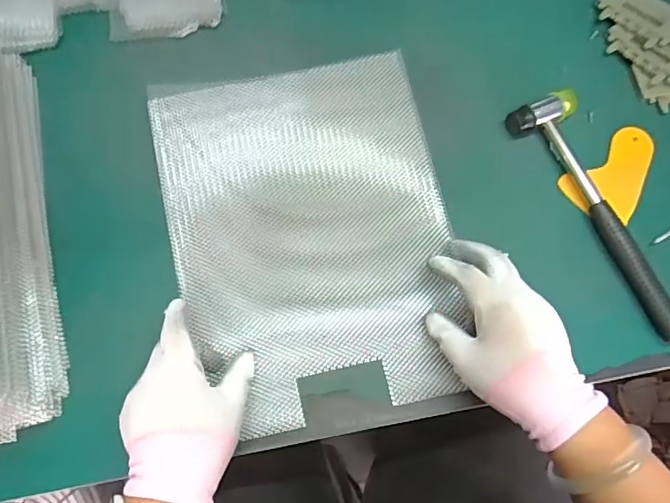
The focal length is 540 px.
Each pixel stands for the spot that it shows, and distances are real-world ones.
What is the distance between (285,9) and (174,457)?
0.445 meters

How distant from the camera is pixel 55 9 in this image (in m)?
0.529

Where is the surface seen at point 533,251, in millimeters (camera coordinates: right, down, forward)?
(195, 2, 541)

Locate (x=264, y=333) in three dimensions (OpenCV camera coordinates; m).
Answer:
(-0.062, 0.073, 0.463)

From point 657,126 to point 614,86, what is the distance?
0.181 feet

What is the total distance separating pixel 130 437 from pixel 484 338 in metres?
0.275

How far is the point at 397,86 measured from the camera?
522 millimetres

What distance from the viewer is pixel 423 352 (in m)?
0.454

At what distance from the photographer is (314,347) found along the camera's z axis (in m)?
0.464

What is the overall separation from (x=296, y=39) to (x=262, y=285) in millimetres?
267

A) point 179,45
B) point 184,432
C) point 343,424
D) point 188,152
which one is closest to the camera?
point 184,432

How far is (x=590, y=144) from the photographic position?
529mm

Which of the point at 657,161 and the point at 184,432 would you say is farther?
the point at 657,161

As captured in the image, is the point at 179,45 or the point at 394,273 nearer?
the point at 394,273

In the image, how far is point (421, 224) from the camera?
1.612 feet

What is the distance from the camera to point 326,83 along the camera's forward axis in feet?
1.729

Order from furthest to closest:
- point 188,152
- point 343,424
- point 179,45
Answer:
1. point 179,45
2. point 188,152
3. point 343,424

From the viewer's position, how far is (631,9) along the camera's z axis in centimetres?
54.7

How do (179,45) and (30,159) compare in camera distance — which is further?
(179,45)

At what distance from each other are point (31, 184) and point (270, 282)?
236mm

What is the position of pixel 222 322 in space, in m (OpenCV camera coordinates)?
(-0.098, 0.062, 0.457)

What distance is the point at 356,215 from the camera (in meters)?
0.505

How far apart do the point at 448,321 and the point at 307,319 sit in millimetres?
122
